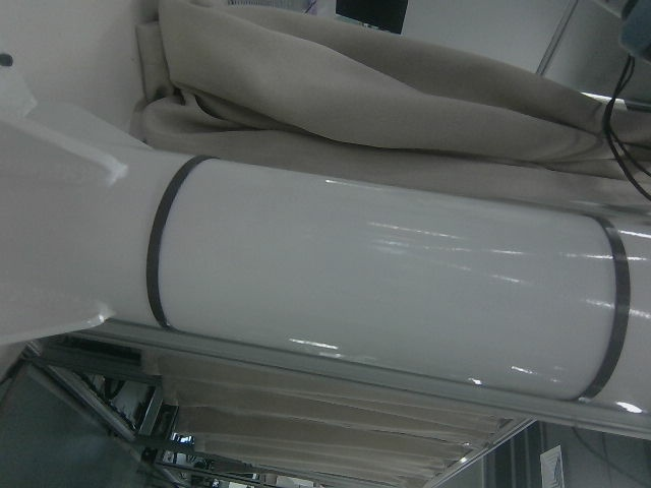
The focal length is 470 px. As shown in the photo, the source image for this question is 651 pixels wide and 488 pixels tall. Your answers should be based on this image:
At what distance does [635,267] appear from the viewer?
0.261 meters

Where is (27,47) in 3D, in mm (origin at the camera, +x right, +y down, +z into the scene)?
(-259, -168, 402)

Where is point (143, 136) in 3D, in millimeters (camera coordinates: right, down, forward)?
(-252, -144, 643)

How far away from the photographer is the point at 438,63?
65.6cm

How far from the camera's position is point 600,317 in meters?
0.255

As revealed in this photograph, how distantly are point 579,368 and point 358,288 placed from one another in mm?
132

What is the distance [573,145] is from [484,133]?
13.6cm

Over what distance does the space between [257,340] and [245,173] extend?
0.345ft

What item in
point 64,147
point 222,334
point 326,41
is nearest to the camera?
point 64,147

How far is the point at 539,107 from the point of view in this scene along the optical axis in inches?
26.45

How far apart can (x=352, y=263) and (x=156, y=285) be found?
0.115 m

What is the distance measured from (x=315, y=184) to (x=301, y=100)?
332mm

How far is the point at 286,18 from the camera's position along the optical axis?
2.083 feet

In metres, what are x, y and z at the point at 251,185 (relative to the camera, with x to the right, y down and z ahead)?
(-0.046, -0.034, 0.284)

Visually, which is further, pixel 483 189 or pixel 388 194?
pixel 483 189

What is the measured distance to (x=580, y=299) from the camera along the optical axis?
256 millimetres

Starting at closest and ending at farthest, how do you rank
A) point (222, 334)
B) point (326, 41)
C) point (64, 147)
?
point (64, 147)
point (222, 334)
point (326, 41)

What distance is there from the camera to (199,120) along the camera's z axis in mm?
621

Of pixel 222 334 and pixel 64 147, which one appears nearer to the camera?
pixel 64 147

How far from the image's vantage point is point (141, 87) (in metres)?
0.615

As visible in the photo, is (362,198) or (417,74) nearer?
(362,198)

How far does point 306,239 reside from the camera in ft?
0.869

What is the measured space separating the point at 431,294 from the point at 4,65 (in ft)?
1.207
